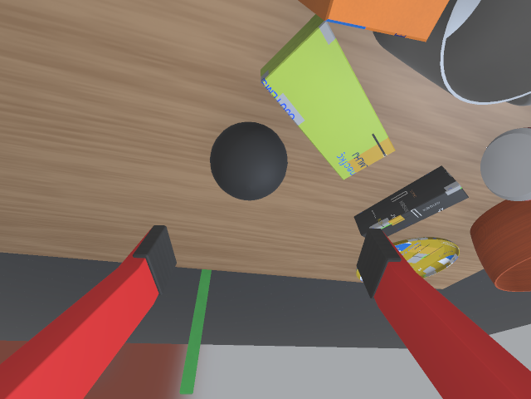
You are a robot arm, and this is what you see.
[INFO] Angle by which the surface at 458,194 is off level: 0°
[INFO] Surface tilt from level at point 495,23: 89°
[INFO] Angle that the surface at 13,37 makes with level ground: 0°
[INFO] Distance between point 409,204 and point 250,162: 0.20 m
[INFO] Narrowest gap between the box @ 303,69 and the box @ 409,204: 0.09 m
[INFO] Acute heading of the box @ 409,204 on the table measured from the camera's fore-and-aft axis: 42°
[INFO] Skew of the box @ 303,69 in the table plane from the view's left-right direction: 49°
